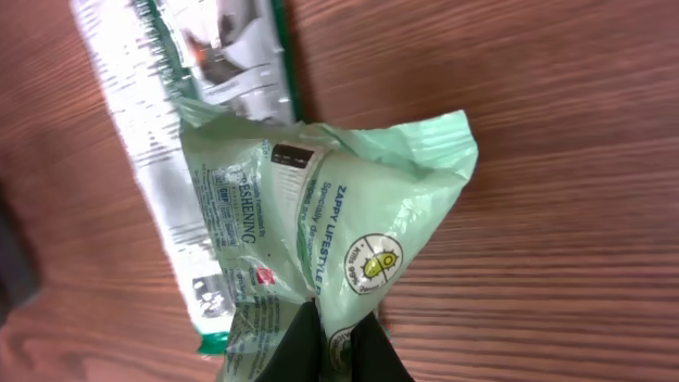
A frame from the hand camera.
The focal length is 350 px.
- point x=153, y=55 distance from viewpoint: 7.4 inches
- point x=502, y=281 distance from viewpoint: 6.7 inches
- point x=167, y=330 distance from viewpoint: 11.8 inches
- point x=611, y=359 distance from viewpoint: 6.4 inches
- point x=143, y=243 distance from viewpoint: 10.7 inches
